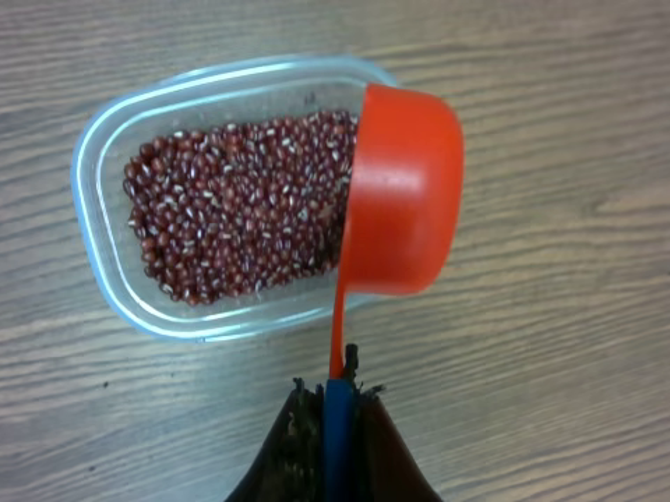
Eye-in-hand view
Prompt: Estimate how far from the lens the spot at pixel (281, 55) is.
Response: It's 10.9 in away.

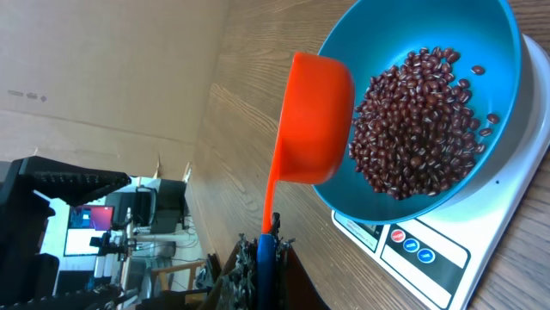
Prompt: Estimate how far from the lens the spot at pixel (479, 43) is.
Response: It's 7.5 in away.

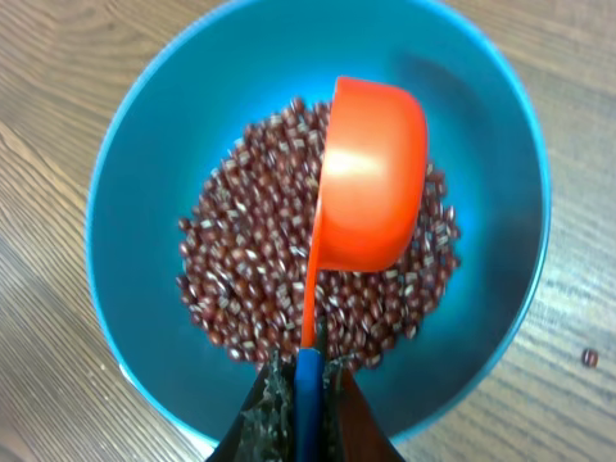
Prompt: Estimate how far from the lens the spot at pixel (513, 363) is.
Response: It's 7.9 in away.

